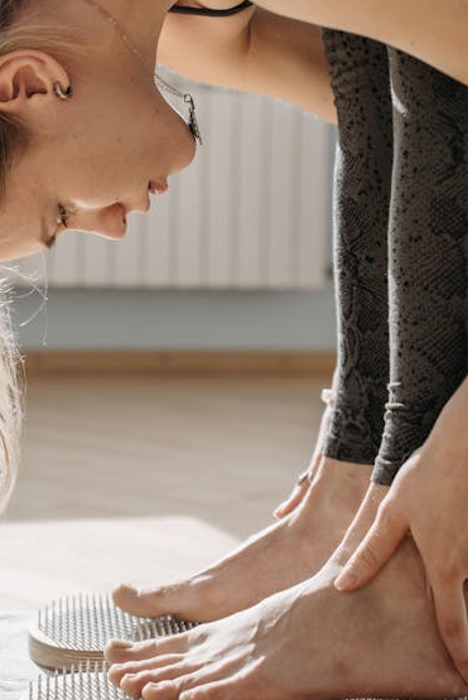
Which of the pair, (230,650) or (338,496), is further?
(338,496)

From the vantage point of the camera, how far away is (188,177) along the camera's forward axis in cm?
330

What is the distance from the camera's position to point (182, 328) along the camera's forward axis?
3.43 m

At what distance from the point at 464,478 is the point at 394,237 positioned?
0.18m

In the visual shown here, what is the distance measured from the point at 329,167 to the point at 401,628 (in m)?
2.71

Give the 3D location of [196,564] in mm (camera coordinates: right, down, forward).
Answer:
(-42, 235, 1360)

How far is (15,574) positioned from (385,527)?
0.61 metres

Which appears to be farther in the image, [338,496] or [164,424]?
[164,424]

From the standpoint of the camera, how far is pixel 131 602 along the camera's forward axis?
1045 millimetres

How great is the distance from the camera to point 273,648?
0.84 m

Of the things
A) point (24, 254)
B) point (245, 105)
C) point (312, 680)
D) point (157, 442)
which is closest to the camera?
point (312, 680)

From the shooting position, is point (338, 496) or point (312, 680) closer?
point (312, 680)

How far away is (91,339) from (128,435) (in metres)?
1.06

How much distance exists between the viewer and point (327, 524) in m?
1.04

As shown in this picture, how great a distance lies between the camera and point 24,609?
1.18 metres

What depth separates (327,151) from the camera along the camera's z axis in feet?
11.2

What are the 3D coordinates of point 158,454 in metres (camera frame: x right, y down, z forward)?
(-0.13, 0.18, 2.15)

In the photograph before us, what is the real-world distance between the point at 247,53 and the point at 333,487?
1.40ft

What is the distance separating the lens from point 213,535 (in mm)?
1499

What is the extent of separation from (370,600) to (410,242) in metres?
0.24

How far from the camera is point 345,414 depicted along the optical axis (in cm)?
102

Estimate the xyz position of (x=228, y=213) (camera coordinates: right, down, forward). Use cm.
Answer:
(-1, -37, 334)

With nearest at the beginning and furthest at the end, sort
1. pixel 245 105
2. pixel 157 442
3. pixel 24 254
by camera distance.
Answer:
pixel 24 254 → pixel 157 442 → pixel 245 105
